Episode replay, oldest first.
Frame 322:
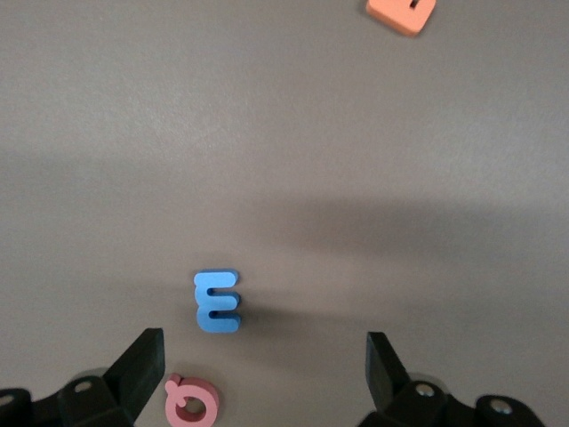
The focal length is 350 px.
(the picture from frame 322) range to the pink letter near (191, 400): 8.5 inches
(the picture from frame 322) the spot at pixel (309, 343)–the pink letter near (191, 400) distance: 3.3 inches
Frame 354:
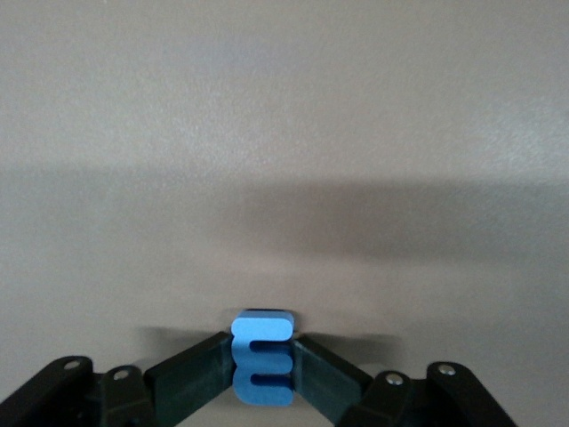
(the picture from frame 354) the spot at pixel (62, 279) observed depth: 5.9 inches
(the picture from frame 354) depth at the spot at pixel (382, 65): 5.0 inches
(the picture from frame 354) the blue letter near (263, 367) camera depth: 5.2 inches
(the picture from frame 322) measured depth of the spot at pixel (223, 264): 8.0 inches
